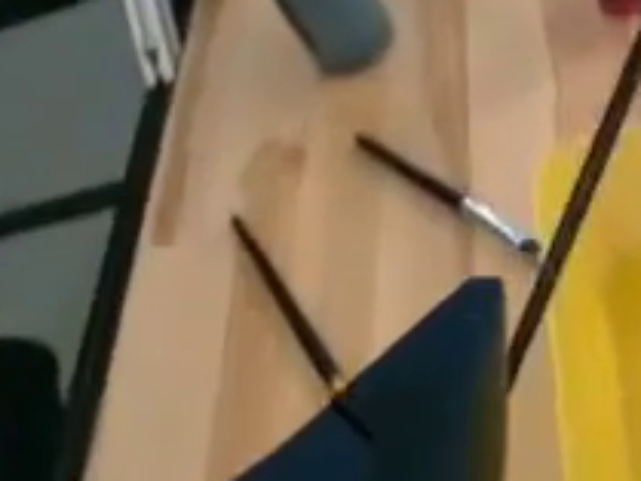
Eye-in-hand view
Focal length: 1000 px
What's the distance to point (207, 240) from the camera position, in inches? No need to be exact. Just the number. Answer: 21
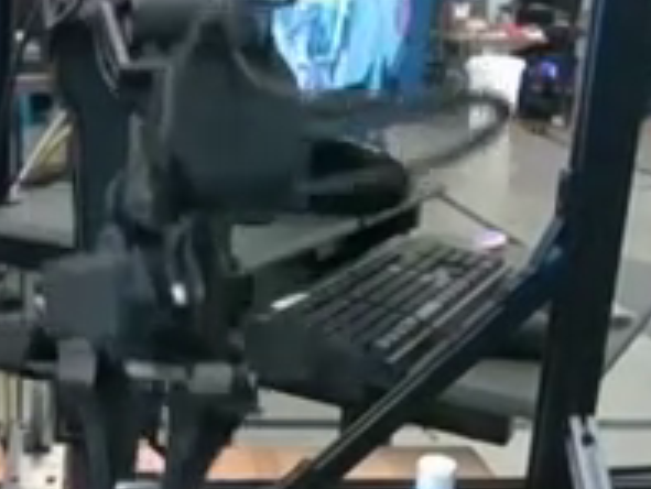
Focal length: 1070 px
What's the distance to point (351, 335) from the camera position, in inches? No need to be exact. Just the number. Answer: 39
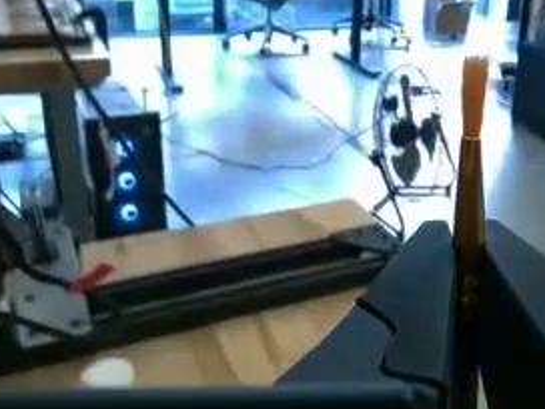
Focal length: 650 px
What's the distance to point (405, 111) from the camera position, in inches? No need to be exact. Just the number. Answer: 98
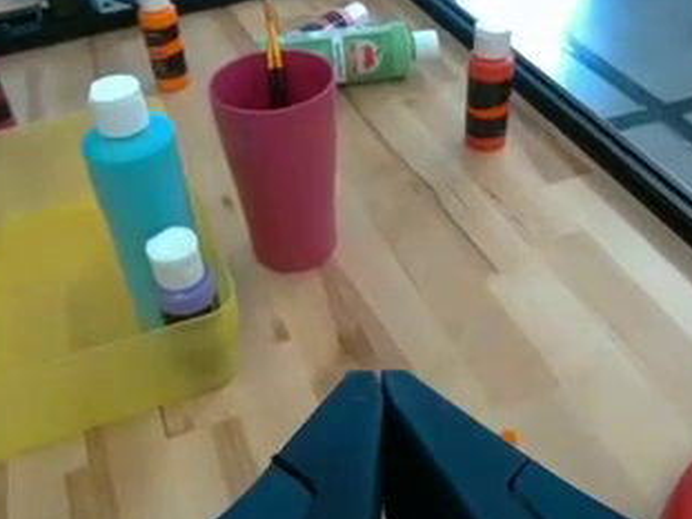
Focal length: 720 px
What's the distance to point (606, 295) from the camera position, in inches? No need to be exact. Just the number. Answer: 18
